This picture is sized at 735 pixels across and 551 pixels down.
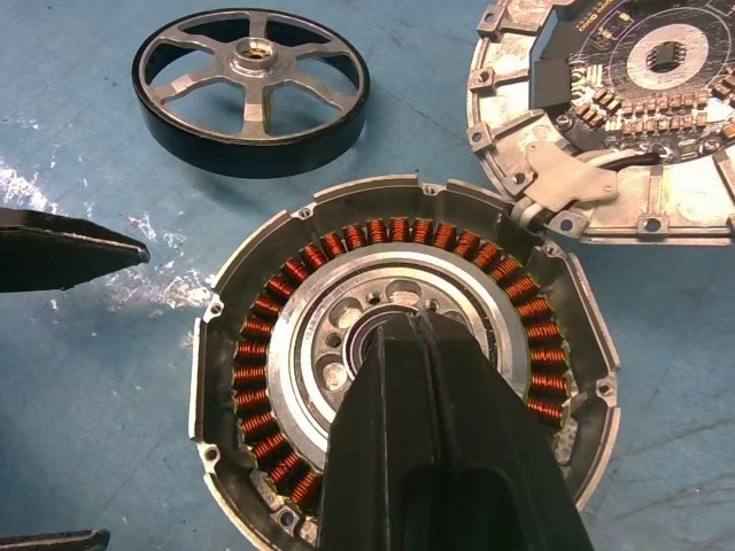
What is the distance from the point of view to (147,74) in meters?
0.16

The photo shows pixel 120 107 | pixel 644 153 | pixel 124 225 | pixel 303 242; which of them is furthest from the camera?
pixel 120 107

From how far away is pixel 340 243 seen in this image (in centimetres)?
12.7

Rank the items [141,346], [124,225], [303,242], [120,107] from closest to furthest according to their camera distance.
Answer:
[303,242], [141,346], [124,225], [120,107]

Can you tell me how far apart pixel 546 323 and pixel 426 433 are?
6.1cm

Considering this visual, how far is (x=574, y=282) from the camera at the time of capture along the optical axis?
10.7 centimetres

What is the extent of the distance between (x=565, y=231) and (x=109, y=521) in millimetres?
143

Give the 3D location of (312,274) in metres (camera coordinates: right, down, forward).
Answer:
(-0.013, -0.001, 0.120)

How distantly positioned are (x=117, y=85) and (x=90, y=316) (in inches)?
4.81

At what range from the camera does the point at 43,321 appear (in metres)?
0.16

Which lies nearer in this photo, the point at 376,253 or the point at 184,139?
the point at 376,253

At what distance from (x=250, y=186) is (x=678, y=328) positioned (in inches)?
5.83

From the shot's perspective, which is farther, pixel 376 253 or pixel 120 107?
pixel 120 107

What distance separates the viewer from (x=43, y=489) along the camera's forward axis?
132 mm

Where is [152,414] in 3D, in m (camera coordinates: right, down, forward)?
(-0.064, 0.041, 0.138)

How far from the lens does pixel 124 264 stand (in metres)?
0.13

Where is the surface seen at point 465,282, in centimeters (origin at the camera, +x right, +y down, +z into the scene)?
(2.6, 0.1, 11.6)

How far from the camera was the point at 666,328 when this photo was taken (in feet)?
0.42

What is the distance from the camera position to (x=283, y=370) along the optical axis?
0.11 m

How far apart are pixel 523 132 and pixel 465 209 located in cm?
2.5

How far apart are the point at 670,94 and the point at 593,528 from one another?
0.10 meters

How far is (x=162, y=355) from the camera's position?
0.15 metres

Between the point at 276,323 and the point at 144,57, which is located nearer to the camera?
the point at 276,323
